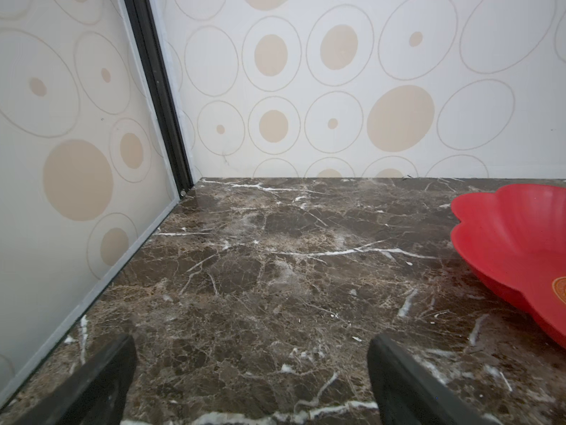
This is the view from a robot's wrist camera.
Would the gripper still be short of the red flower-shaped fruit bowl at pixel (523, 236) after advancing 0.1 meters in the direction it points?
yep
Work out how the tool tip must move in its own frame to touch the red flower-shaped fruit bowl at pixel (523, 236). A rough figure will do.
It's 32 centimeters right, 6 centimeters down and 18 centimeters forward.
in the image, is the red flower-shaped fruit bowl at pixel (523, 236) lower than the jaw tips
Nope.
